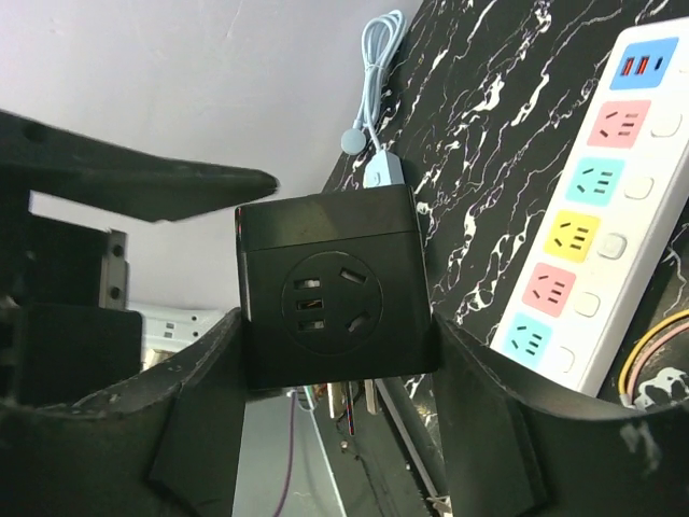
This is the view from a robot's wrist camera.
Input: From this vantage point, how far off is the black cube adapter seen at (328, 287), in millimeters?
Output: The depth is 129 millimeters.
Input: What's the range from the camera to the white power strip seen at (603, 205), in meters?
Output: It's about 0.290 meters away.
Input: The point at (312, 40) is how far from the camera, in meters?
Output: Estimated at 0.631 meters.
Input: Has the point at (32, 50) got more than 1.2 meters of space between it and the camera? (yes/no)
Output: No
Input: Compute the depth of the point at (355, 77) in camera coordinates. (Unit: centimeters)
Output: Close to 68.3 centimeters.
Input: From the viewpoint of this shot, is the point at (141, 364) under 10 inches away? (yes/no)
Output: Yes
